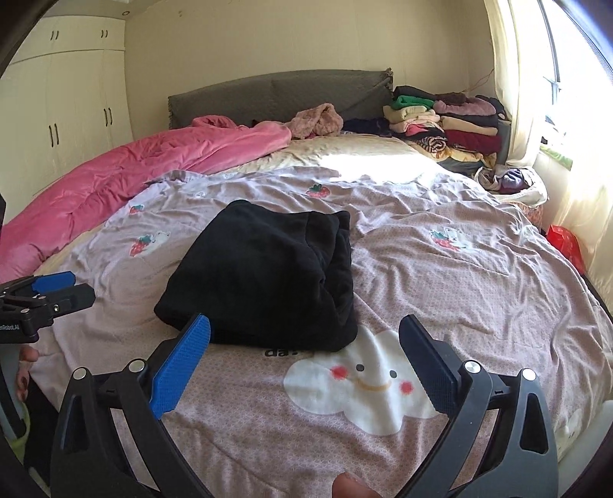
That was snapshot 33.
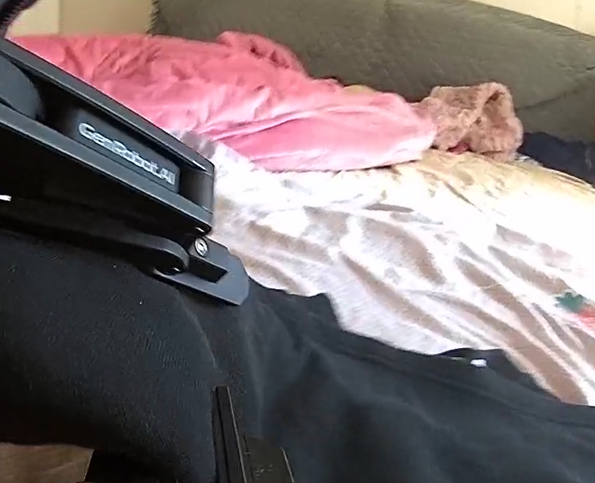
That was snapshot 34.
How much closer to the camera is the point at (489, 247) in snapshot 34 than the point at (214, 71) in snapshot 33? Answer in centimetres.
123.9 cm
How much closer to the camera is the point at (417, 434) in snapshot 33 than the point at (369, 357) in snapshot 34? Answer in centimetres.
14.7 cm
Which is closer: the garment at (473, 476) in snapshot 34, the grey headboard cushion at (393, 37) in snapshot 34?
the garment
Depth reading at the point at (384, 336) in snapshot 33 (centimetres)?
~20.1 cm
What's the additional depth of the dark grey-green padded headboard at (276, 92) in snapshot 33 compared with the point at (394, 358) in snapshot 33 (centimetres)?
~157.1 cm
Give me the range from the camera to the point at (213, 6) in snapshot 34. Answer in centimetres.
~207.7 cm
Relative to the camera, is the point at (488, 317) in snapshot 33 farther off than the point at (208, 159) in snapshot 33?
nope
